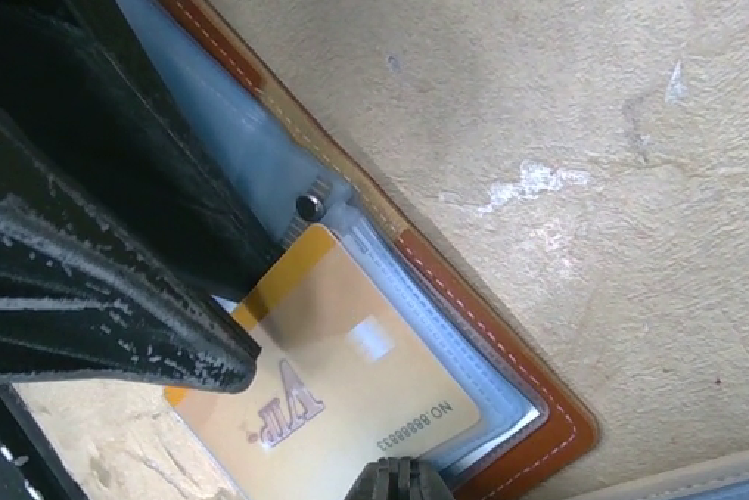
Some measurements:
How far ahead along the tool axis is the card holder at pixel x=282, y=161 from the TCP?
4.2 cm
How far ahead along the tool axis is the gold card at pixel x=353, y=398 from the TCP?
1.0 cm
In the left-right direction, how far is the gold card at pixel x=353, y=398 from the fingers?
left by 1.1 cm
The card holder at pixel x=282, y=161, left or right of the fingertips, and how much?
left by 2.6 cm
